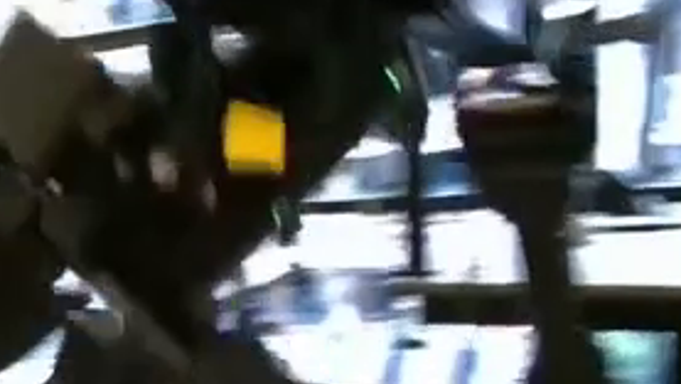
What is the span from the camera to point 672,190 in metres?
3.37

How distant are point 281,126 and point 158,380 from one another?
0.08 m

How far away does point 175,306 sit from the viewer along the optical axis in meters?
0.23

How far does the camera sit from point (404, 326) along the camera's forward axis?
3.678ft

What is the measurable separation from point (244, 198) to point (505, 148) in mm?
339

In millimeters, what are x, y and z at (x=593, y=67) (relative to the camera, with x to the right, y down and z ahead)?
(147, -72, 523)

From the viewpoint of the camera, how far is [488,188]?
574mm

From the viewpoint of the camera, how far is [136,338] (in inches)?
8.82

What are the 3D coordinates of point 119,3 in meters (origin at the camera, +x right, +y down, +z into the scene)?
(-1.012, -0.854, 3.630)

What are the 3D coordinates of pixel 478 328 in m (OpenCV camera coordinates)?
(0.175, 0.180, 1.070)

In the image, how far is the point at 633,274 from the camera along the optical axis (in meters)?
1.09

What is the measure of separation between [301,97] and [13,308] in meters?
0.12

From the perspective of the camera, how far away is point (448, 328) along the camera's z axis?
1.09m

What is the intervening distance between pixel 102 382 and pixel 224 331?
0.04 meters

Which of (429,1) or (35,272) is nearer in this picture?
(35,272)

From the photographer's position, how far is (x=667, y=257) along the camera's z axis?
1192 mm

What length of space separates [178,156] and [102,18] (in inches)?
144.69

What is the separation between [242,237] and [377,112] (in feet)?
0.21

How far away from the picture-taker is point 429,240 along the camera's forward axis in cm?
117.8
